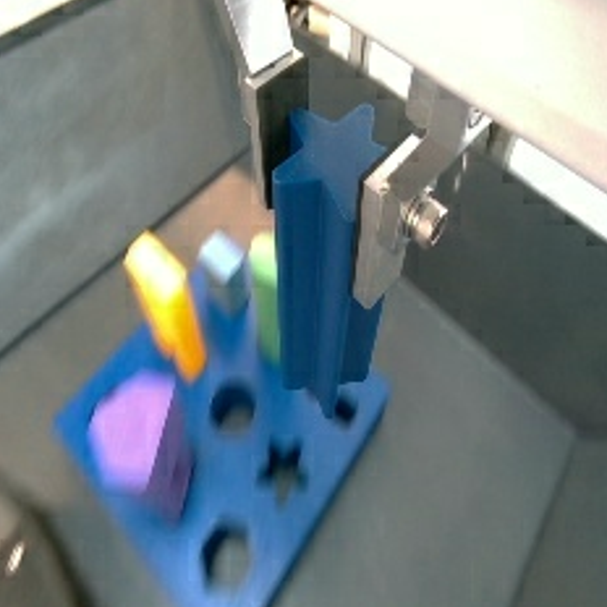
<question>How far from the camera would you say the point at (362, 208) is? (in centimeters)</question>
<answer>10.8</answer>
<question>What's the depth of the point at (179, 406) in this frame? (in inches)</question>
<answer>11.7</answer>
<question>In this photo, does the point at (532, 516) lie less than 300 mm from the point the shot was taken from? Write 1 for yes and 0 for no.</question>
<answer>0</answer>
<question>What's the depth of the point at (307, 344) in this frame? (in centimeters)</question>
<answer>17.1</answer>
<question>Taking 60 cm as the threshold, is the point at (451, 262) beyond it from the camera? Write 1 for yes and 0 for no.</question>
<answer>0</answer>
